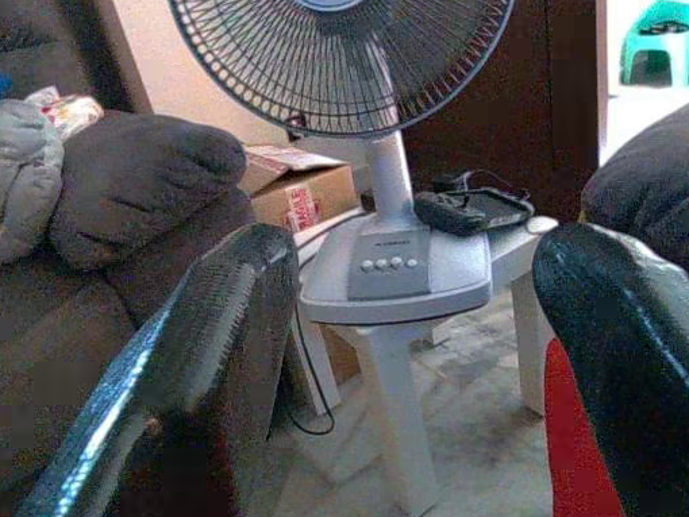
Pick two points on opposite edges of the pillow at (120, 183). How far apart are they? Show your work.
Real size ≈ 25.6 cm
Edges: (48, 233), (204, 126)
Size in the image = √((204 − 48)² + (233 − 126)²) = 189 px
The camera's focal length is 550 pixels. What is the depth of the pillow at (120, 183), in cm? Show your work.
Distance from the camera = focal length × real size / size in the image = 550 × 25.6 / 189 = 74.5 cm
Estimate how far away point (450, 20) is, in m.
0.563
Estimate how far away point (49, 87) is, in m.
1.073
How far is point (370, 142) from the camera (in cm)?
73.6
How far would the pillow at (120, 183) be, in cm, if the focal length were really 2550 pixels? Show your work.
Distance from the camera = focal length × real size / size in the image = 2550 × 25.6 / 189 = 345.4 cm
